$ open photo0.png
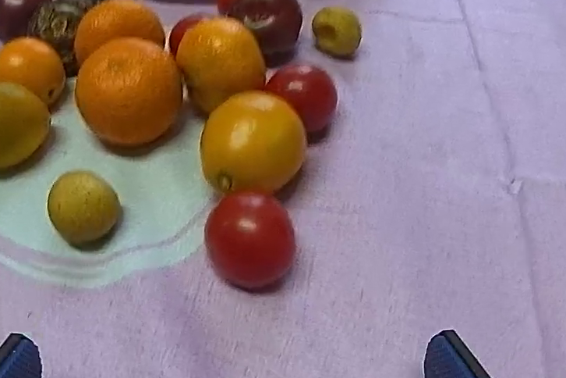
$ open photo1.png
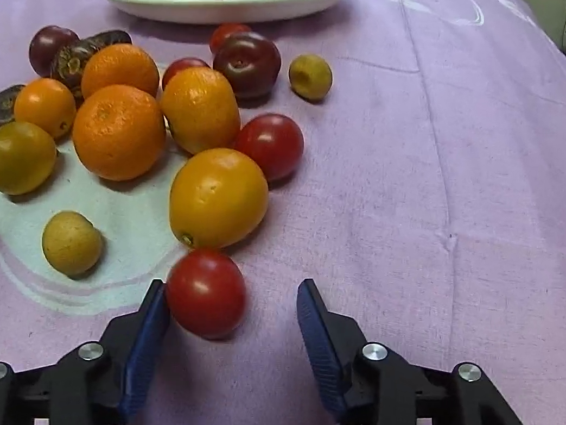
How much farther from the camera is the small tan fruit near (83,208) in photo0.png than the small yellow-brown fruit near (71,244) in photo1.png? 3.9 centimetres
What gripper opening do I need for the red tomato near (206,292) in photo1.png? 2.8 centimetres
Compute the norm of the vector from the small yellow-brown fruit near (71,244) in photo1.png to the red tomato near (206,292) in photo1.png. 5.8 centimetres
